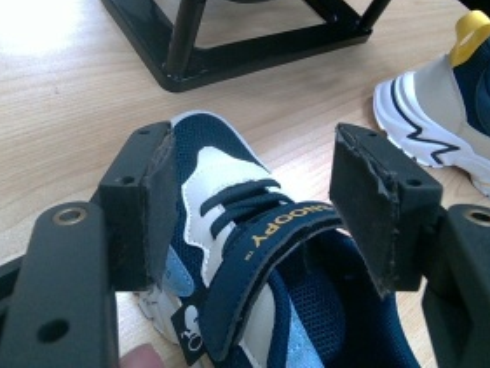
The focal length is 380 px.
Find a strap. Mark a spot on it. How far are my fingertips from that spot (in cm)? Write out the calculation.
Where the fingertips would meet: at (264, 180), depth ≈ 11.2 cm
Strap: at (300, 220), depth ≈ 14.3 cm
Ahead = object depth - fingertip depth = 14.3 - 11.2 = 3.1 cm
Right of the fingertips ≈ 1.7 cm
Down from the fingertips ≈ 1.7 cm
Total distance = sqrt(ahead^2 + right^2 + down^2) = sqrt(3.1^2 + 1.7^2 + 1.7^2) = 3.9 cm
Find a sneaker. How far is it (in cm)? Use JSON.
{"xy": [478, 114], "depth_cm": 30.0}
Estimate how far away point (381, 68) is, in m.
0.40
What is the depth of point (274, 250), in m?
0.14
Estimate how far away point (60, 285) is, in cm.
5.7
